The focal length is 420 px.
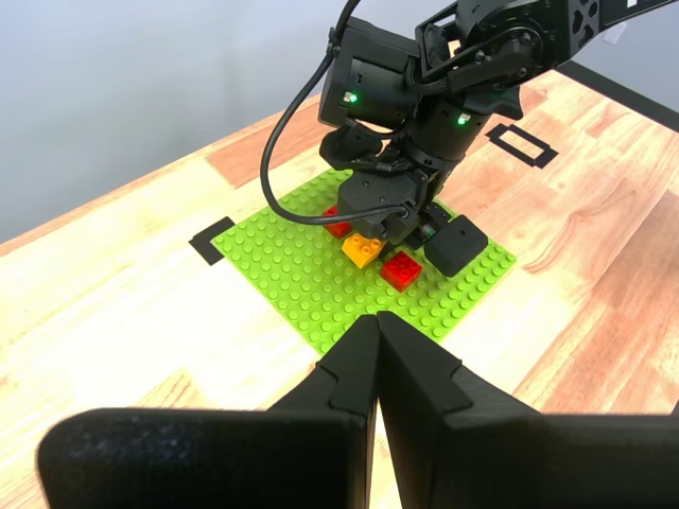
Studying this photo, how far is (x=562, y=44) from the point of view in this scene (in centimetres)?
26.7

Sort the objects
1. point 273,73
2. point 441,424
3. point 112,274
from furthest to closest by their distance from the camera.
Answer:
point 273,73
point 112,274
point 441,424

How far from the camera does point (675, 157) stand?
64.3cm

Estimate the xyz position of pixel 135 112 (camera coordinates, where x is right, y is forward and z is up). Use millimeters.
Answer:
(-506, 1041, 354)

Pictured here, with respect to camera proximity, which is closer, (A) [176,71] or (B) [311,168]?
(B) [311,168]

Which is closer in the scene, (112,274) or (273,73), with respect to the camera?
(112,274)

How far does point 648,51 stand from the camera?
2184 millimetres

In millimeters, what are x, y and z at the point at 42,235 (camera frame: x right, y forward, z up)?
(-326, 459, 20)

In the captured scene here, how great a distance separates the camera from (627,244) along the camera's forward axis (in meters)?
0.523

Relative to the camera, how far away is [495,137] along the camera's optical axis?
0.639 m

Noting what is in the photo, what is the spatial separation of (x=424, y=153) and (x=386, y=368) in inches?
11.50

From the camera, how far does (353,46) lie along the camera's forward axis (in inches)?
12.12

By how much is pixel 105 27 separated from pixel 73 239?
0.647 meters

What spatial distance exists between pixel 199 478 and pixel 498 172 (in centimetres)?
61.8

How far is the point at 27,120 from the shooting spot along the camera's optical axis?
2.884 feet

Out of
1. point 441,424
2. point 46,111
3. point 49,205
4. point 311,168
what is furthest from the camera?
point 49,205

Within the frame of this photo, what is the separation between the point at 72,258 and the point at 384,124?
356 millimetres

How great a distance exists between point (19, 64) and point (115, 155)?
0.297m

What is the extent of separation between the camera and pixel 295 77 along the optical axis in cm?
133.6

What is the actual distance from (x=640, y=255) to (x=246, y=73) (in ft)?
3.506

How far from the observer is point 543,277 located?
480 mm

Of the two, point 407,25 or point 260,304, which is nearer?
point 260,304

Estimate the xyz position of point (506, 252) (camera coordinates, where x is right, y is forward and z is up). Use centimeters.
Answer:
(20.3, 49.7, 0.1)
